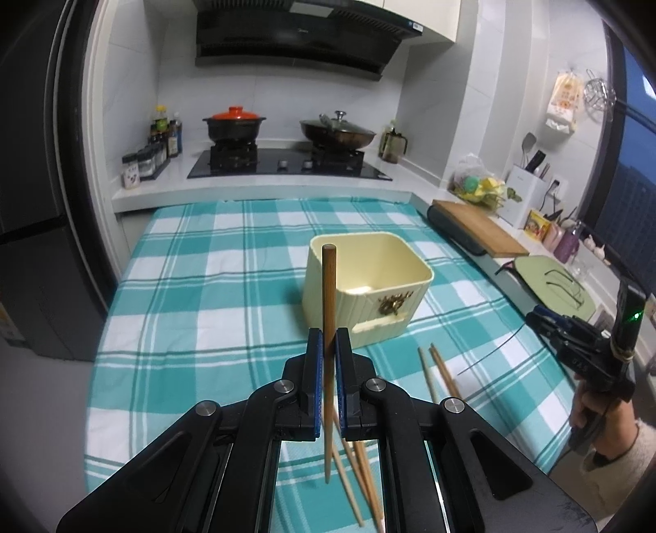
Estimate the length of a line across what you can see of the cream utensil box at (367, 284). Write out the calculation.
True size ≈ 18.7 cm
Edge pixels: (359, 346), (375, 232)
Size in pixels = √((375 - 359)² + (346 - 232)²) = 115 px
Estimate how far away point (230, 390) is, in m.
0.290
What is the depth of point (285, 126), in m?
1.118
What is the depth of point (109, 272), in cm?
61.3
